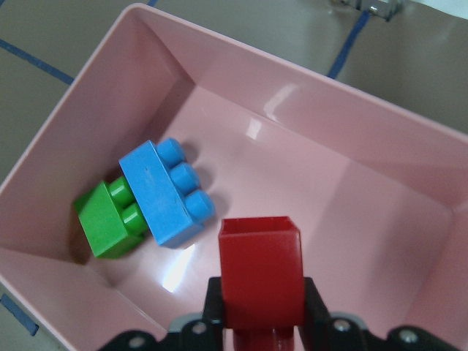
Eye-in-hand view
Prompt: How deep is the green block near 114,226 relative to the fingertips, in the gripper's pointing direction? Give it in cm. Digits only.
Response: 15.7

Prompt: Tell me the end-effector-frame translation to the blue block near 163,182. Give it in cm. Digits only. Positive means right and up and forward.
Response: -8.0, +3.4, +16.2

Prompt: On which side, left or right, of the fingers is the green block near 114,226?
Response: left

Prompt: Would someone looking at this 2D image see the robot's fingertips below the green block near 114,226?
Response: yes

